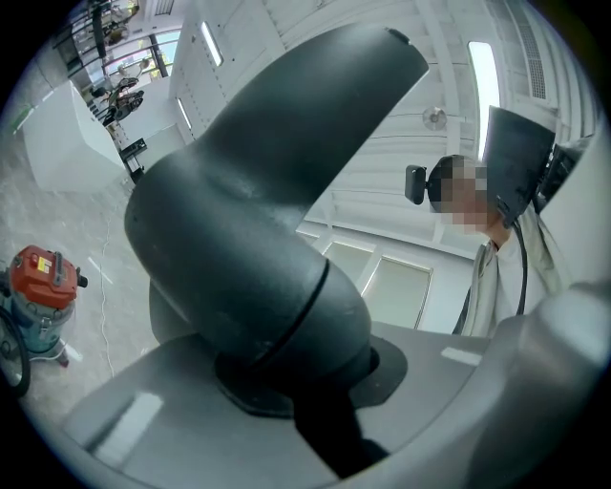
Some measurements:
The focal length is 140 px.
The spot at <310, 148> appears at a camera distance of 3 inches.
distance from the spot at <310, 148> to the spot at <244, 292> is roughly 3 inches
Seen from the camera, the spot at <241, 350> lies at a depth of 3 inches.
